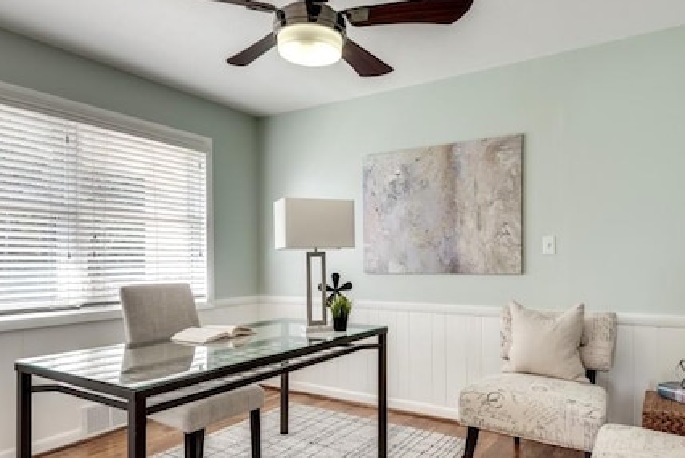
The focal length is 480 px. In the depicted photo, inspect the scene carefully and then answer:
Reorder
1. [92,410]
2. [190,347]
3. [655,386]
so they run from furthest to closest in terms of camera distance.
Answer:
[92,410] → [655,386] → [190,347]

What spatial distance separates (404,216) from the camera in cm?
348

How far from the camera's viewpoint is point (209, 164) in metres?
3.97

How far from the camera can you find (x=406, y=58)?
3.06 meters

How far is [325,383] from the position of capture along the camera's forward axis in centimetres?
388

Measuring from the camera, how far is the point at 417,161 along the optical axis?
136 inches

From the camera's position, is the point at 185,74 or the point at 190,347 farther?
the point at 185,74

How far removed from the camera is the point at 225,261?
4065 millimetres

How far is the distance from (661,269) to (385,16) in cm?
205

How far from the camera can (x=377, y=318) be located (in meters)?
3.62

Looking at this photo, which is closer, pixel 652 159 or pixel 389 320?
pixel 652 159

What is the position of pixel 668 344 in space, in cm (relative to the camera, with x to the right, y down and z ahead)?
(181, 64, 251)

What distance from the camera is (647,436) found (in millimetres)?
1699

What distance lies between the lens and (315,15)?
5.98ft

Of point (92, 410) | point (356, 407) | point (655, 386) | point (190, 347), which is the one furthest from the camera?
point (356, 407)

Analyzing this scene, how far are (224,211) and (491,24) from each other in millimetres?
2526

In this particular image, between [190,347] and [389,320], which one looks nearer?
[190,347]

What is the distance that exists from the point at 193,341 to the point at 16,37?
2053mm

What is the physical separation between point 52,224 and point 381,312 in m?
2.24

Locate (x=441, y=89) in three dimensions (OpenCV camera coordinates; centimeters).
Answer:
(71, -99, 340)

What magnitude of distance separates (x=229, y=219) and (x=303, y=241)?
1752 mm

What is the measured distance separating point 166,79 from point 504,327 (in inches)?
113

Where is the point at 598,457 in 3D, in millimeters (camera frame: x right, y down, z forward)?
(892, 793, 1562)
